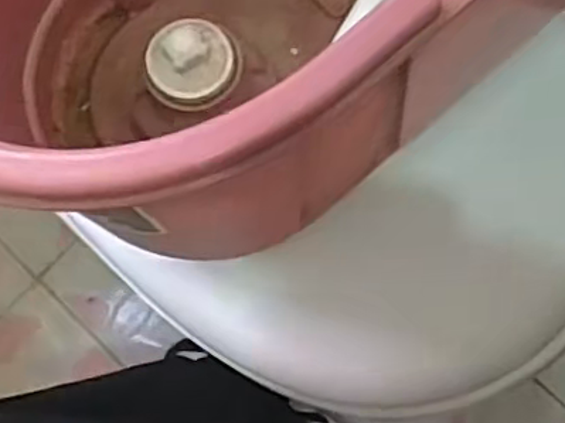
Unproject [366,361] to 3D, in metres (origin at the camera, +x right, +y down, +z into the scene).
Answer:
(0.058, 0.103, 0.549)

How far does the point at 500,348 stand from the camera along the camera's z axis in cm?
50.1

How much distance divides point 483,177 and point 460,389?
0.460 ft

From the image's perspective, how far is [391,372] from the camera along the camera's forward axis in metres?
0.540

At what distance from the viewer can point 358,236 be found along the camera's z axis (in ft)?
1.835

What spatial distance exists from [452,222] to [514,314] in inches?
2.92

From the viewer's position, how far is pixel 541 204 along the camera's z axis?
50.5cm

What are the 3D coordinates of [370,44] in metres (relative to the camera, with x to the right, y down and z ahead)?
(0.027, -0.051, 0.250)

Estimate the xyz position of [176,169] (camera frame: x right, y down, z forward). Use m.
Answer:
(-0.032, -0.013, 0.255)

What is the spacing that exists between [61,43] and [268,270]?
0.653ft

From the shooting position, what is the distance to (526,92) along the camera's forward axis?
0.519 m

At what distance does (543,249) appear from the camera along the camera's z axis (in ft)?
1.630

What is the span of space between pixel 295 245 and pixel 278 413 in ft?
0.890

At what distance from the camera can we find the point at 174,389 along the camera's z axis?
0.780 m

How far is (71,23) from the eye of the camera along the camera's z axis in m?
0.501

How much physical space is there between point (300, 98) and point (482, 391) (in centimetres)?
32.6

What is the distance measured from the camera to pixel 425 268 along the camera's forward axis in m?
0.535
